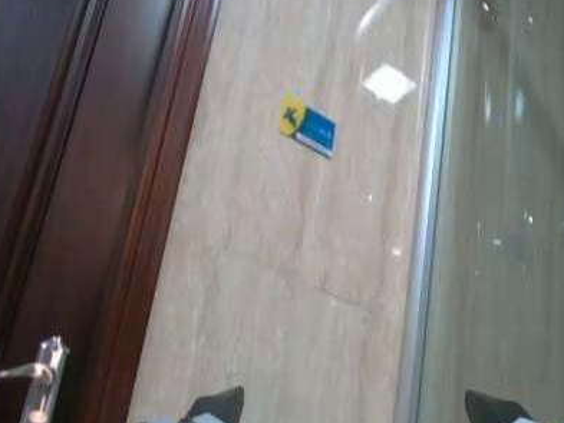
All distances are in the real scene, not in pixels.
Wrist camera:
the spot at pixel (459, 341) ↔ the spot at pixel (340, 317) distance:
23.8 cm.
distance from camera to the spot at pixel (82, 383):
79.1 cm.
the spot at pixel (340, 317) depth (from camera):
90.9 cm.
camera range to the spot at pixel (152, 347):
77.0 cm.
